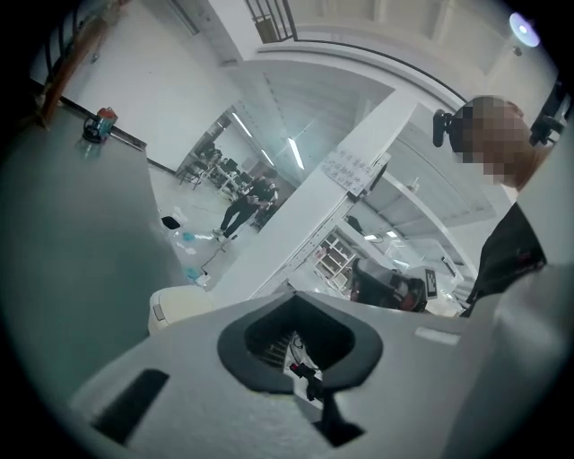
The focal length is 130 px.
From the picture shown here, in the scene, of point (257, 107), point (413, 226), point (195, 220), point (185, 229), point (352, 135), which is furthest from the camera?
point (257, 107)

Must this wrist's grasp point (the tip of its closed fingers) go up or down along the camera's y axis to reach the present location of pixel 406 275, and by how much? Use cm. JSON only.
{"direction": "down", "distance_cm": 3.1}

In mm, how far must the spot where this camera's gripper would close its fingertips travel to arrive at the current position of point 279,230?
635

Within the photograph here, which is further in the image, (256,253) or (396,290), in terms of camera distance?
(256,253)

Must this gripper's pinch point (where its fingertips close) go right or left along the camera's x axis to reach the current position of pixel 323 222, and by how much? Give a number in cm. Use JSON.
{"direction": "right", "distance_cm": 18.9}

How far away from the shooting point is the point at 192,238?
1.849 meters

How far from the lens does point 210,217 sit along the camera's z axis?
2844 mm

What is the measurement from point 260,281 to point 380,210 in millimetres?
1210

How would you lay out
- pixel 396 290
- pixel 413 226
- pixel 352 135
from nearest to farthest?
pixel 396 290 → pixel 352 135 → pixel 413 226

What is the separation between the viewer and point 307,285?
792 millimetres

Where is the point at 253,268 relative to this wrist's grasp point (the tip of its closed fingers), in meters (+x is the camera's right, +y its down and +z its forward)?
(-0.219, 0.177, 0.648)

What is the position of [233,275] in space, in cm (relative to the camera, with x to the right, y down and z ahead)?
(-34.8, 29.1, 78.4)

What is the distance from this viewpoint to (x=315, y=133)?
8.284 feet

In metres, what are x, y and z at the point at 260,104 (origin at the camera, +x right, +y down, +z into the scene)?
(-0.763, -3.265, 2.771)

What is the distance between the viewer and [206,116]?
2.465m

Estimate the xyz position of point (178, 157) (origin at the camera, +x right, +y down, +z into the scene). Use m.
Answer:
(-2.839, -1.842, 2.671)

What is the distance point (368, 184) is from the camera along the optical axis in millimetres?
718

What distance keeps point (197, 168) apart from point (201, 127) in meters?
1.082

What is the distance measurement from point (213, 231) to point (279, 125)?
323.9 cm

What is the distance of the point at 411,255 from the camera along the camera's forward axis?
773 millimetres

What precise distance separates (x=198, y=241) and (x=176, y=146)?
8.591 ft

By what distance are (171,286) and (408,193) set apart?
175.8 cm

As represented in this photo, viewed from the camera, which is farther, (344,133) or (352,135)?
(344,133)

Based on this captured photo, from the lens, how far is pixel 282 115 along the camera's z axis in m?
2.662

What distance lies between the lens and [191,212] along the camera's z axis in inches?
92.97

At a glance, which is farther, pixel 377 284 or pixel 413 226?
pixel 413 226

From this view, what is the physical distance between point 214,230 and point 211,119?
9.400 feet
